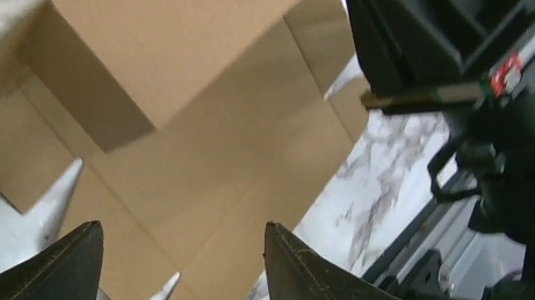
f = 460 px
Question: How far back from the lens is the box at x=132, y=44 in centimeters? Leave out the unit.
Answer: 13.6

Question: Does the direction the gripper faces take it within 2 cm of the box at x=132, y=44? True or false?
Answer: False.

